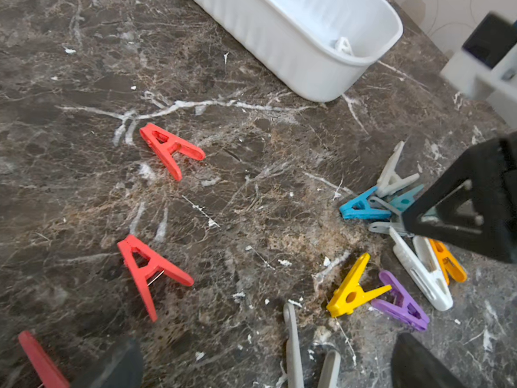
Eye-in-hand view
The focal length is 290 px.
Q: Along the gripper's pointing direction, would the yellow clothespin @ [350, 296] lie beyond a 4.8 inches advance?
A: no
Q: Along the direction of approach, how far does the purple clothespin @ [405, 311] lie ahead of the tips (inches)? Number only.
A: 3.7
Q: can u tell if the purple clothespin @ [405, 311] is left or right of gripper
A: right
Q: If you want to line up with the yellow clothespin @ [350, 296], is it a left or a right move?
A: right
